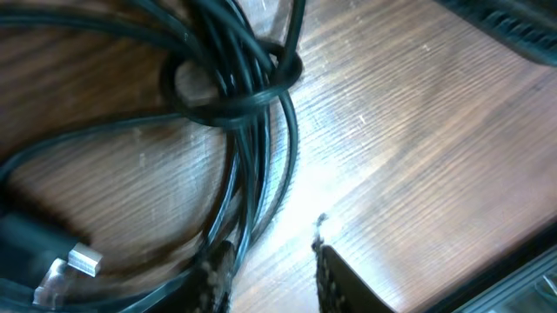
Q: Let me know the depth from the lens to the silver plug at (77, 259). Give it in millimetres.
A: 114 mm.
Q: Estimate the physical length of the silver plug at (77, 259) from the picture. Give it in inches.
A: 0.6 in.
